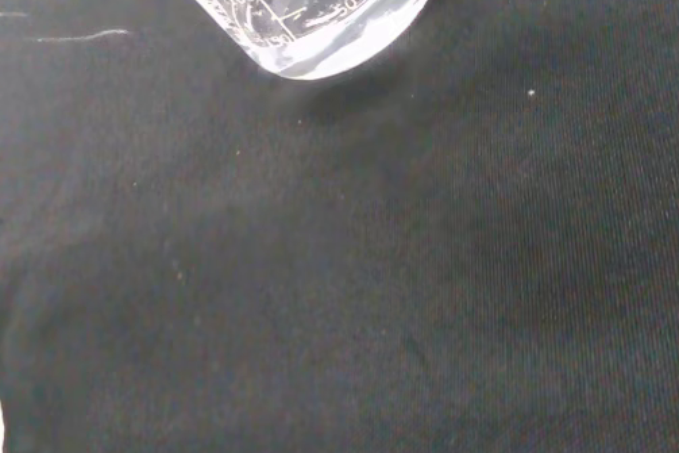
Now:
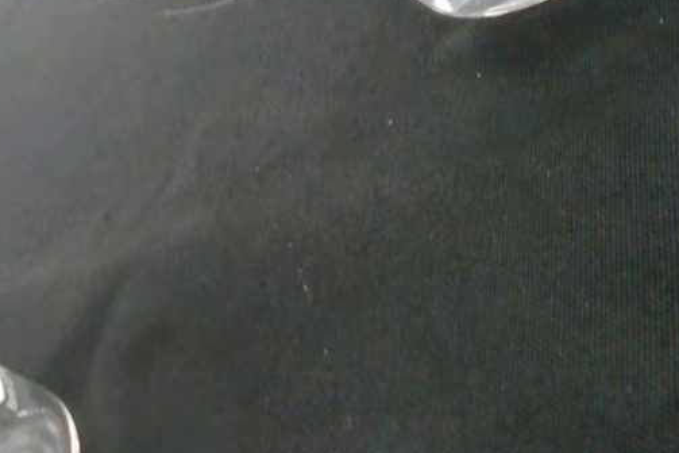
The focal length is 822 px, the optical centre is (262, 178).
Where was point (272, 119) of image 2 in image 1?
[144, 144]
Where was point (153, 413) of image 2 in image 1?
[62, 374]
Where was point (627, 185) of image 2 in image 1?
[388, 206]
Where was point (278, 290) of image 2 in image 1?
[158, 278]
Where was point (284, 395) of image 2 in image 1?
[167, 353]
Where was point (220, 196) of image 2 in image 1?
[105, 205]
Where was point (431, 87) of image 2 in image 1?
[266, 128]
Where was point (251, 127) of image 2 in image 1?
[127, 150]
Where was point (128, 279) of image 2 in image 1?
[28, 272]
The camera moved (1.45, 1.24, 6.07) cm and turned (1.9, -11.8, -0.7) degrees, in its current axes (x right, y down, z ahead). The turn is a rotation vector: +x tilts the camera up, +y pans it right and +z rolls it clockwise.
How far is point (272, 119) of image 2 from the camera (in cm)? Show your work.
Match in image 1: (144, 144)
Lens distortion: small
Corrected for the turn = (144, 144) rotated by (-1.9, 11.8, 0.7) degrees = (314, 171)
Shift in y = 171 - 119 = 52 px
Pixels from centre = 171 - 178 = -7 px
Depth = (focal length × move down - pixels from centre × move ahead) / shift = (822 × 1.24 - (-7) × 6.07) / 52 = (1019.28 - (-42.49)) / 52 = 1061.77 / 52 = 20.4 cm
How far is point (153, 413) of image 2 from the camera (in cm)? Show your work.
Match in image 1: (62, 374)
Lens distortion: small
Corrected for the turn = (62, 374) rotated by (-1.9, 11.8, 0.7) degrees = (232, 396)
Shift in x = 232 - 153 = 79 px
Pixels from centre = 232 - 262 = -30 px
Depth = (focal length × move right - pixels from centre × move ahead) / shift = (822 × 1.45 - (-30) × 6.07) / 79 = (1191.9 - (-182.1)) / 79 = 1374 / 79 = 17.4 cm
